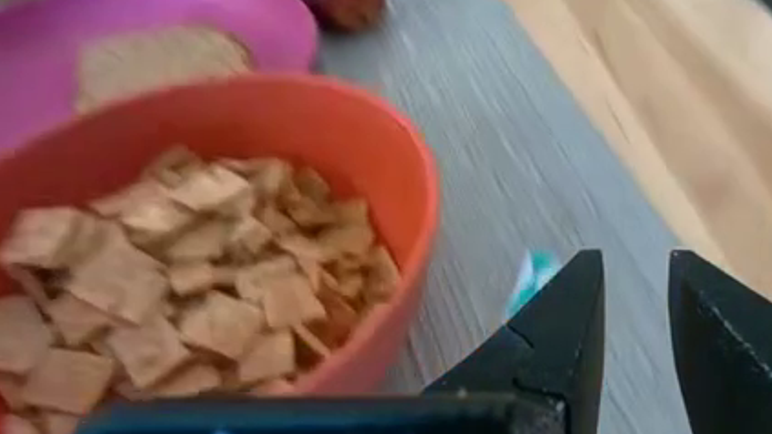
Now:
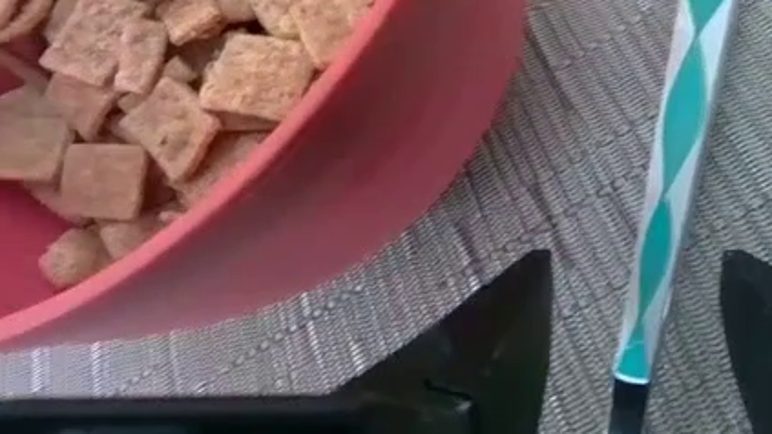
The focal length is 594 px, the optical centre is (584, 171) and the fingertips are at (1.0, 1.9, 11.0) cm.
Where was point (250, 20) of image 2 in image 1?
[230, 286]
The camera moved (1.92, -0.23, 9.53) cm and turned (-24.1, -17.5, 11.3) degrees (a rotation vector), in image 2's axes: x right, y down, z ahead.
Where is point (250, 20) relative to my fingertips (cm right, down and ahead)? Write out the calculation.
In image 1: (230, 286)
Lens distortion: small
With the camera's turn undone = (230, 286) rotated by (24.1, 17.5, -11.3) degrees = (448, 76)
Parallax in x = 448 - 250 = 198 px
Pixels from centre = 448 - 584 = -136 px
Depth = (focal length * move right - pixels from centre * move ahead) / parallax = (594 * 1.92 - (-136) * 9.53) / 198 = (1140.48 - (-1296.08)) / 198 = 2436.56 / 198 = 12.3 cm
Right of the camera = (x - centre x) * depth / focal length = (250 - 584) * 12.3 / 594 = -6.9 cm
Down from the camera = (y - centre y) * depth / focal length = (20 - 171) * 12.3 / 594 = -3.1 cm
From the fingertips = (right, down, depth) - fingertips = (-6.9, -3.1, 12.3) - (1.0, 1.9, 11.0) = (-7.9, -5.0, 1.3) cm
Between the fingers? no
